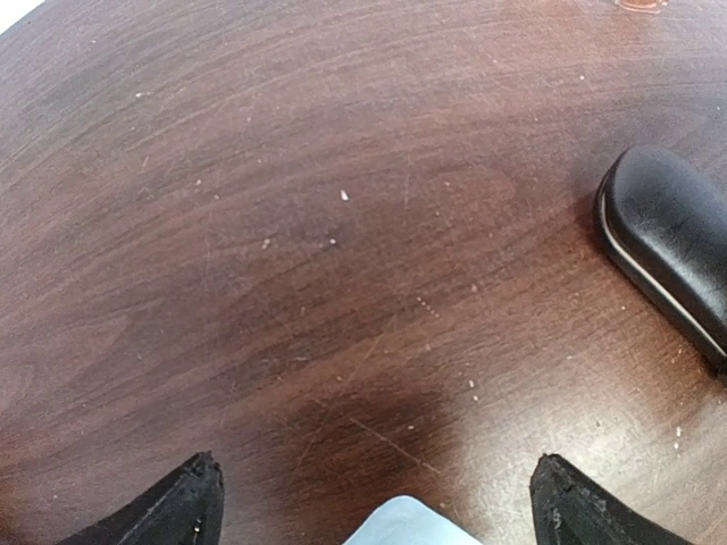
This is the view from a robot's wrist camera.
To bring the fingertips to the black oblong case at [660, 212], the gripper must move 12 cm to the right, 6 cm up and 7 cm forward.
